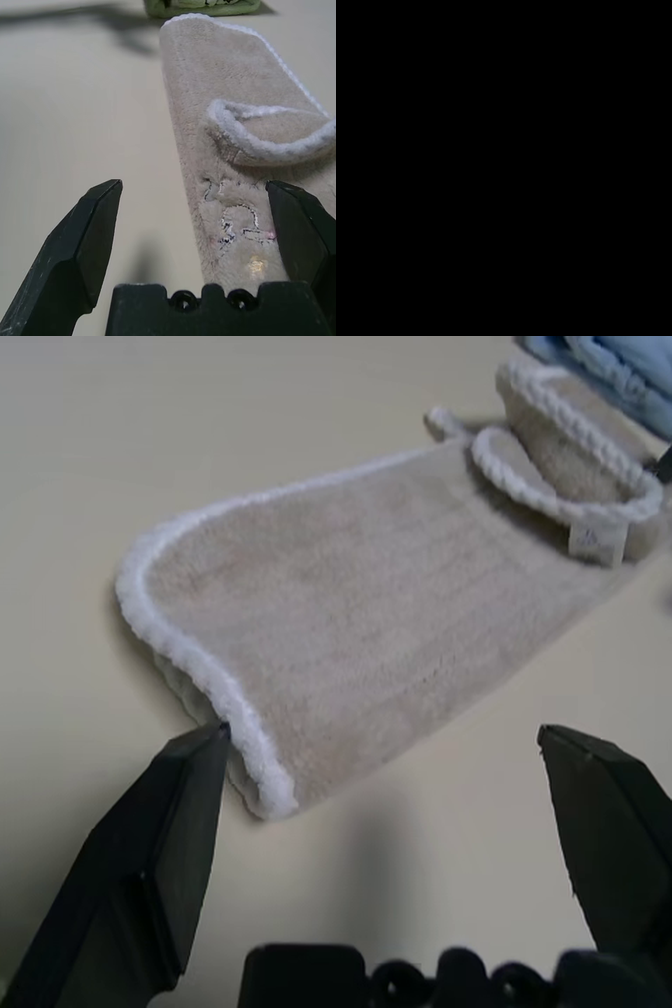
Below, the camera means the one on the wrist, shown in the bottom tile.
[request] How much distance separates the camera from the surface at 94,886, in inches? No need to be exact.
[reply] That's 3 inches.
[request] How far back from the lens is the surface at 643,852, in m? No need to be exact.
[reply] I'd say 0.08 metres.
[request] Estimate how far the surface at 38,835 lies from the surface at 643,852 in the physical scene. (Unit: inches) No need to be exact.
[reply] They're about 6 inches apart.
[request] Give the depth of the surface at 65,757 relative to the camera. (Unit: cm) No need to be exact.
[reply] Approximately 16 centimetres.
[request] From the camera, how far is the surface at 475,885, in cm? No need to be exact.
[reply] 19 centimetres from the camera.
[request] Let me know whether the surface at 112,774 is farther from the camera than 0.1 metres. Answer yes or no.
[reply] Yes.
